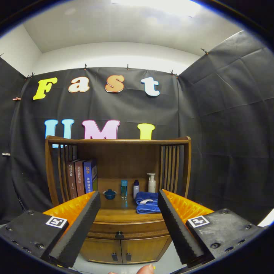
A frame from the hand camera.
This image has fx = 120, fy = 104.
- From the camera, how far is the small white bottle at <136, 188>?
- Around 632 mm.
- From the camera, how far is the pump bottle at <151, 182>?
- Around 657 mm.
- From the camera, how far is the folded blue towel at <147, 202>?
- Around 478 mm.
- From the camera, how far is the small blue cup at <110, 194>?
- Around 599 mm.
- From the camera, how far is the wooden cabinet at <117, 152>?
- Around 745 mm.
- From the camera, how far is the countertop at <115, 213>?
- Around 461 mm.
